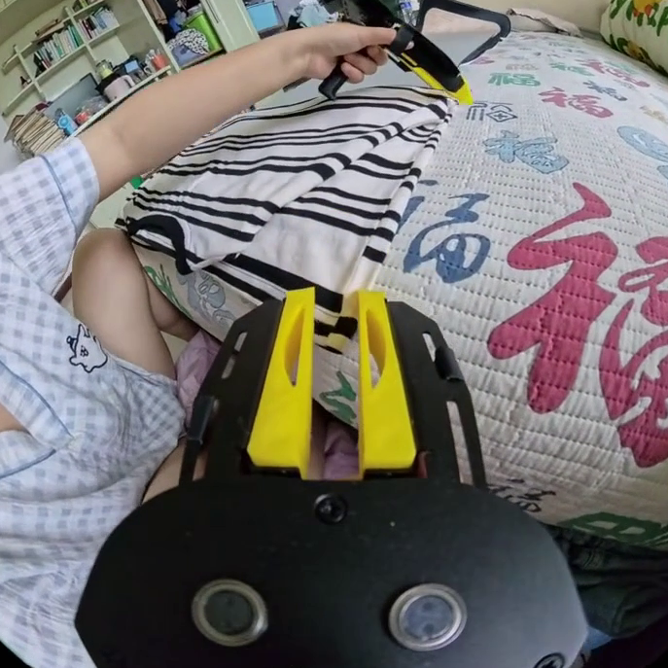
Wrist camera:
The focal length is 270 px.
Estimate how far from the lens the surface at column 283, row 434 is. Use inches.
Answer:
2.7 in
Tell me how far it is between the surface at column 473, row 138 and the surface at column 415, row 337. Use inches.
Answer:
11.2 in
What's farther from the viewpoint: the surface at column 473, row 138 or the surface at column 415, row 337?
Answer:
the surface at column 473, row 138
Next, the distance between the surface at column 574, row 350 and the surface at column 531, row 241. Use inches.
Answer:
3.2 in
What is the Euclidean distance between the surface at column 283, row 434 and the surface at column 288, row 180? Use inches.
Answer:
9.6 in
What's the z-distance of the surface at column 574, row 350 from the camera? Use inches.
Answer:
4.9 in
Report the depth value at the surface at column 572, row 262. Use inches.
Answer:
5.4 in
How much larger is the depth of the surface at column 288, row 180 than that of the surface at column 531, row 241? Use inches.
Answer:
3.2 in
